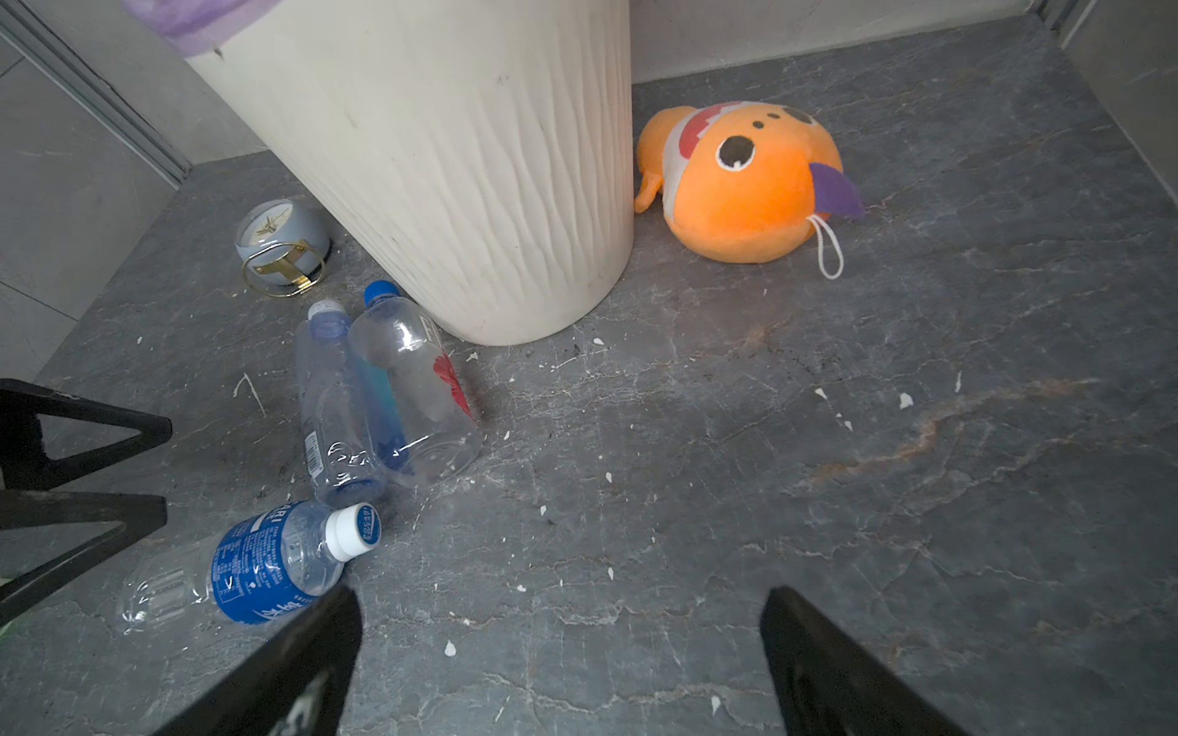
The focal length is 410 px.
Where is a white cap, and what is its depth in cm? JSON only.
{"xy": [353, 525], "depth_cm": 26.4}
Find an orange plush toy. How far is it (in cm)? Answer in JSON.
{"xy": [742, 164], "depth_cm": 25.9}
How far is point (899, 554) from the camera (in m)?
0.23
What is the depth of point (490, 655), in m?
0.25
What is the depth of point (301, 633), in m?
0.07
